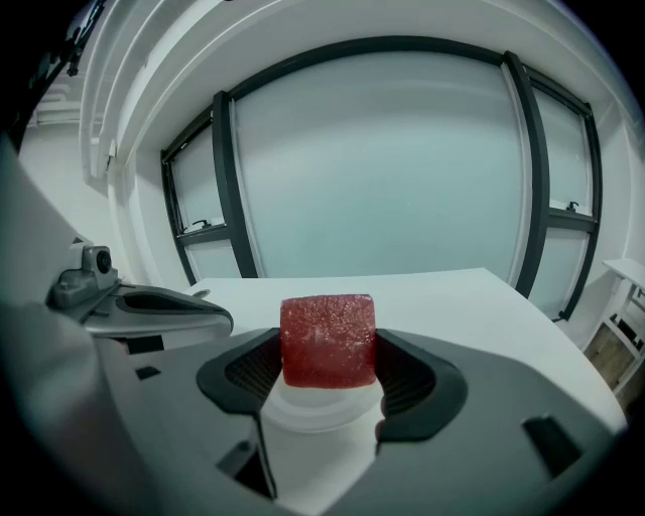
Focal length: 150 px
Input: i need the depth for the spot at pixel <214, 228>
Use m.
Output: About 0.896 metres from the camera.
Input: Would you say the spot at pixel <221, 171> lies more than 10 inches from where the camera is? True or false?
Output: True.
